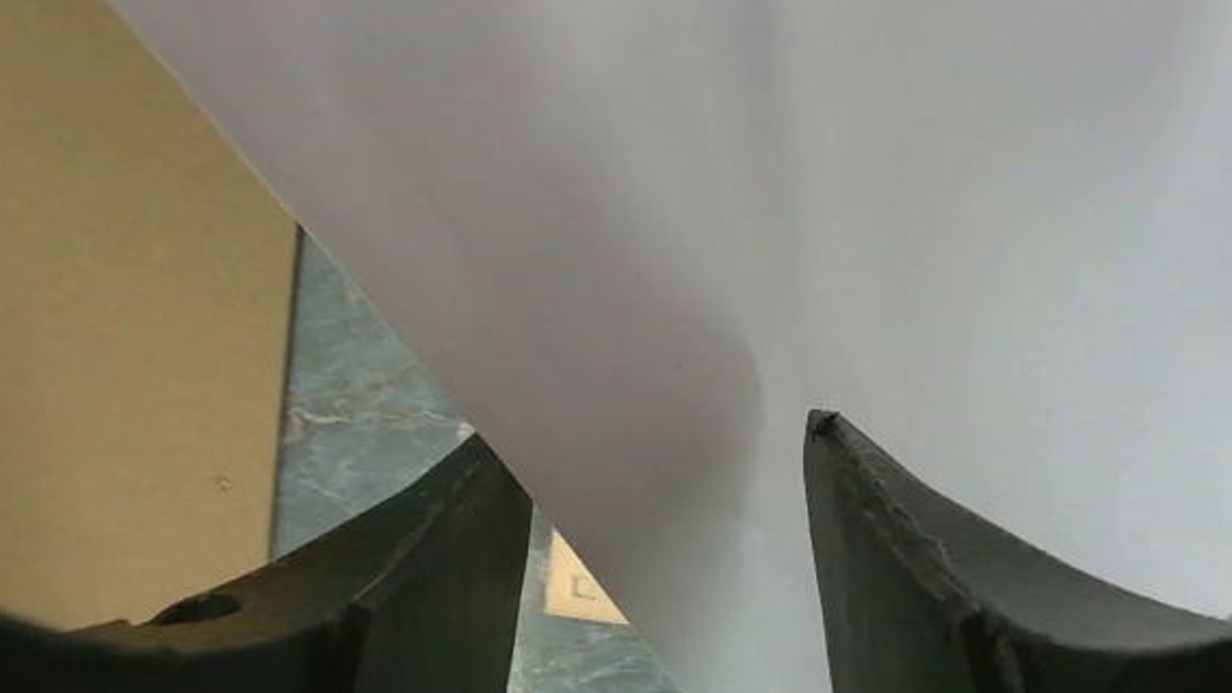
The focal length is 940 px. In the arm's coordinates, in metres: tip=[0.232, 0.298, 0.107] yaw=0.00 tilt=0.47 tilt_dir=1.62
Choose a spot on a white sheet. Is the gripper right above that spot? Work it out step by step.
White sheet: pixel (1023, 131)
Going straight down, the gripper lands at: (679, 241)
Gap right in the picture ≈ 0.083 m
Gap up in the picture ≈ 0.029 m
Picture right, in the arm's axes = (cos(yaw), sin(yaw)) = (cos(0.00), sin(0.00)) = (1.000, 0.000)
Picture up, in the arm's axes = (-sin(yaw), cos(yaw)) = (0.000, 1.000)
Move = gap right × picture right + gap up × picture up = 0.083 × (1.000, 0.000) + 0.029 × (0.000, 1.000) = (0.083, 0.029) m
New position = tip + move = (0.232, 0.298) + (0.083, 0.029) = (0.315, 0.327) m
Distance to move = √(0.083² + 0.029²) = 0.088 m
Lined up (within 0.02 m)? 0.088 ≥ 0.02, so no
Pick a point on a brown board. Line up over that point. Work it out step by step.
Brown board: pixel (29, 237)
Going straight down, the gripper lands at: (679, 241)
Gap right in the picture ≈ -0.169 m
Gap up in the picture ≈ 0.000 m
Picture right, in the arm's axes = (cos(yaw), sin(yaw)) = (cos(0.00), sin(0.00)) = (1.000, 0.000)
Picture up, in the arm's axes = (-sin(yaw), cos(yaw)) = (0.000, 1.000)
Move = gap right × picture right + gap up × picture up = -0.169 × (1.000, 0.000) + 0.000 × (0.000, 1.000) = (-0.169, 0.000) m
New position = tip + move = (0.232, 0.298) + (-0.169, 0.000) = (0.063, 0.298) m
Distance to move = √((-0.169)² + 0.000²) = 0.169 m
Lined up before moving (within 0.02 m)? 0.169 ≥ 0.02, so no
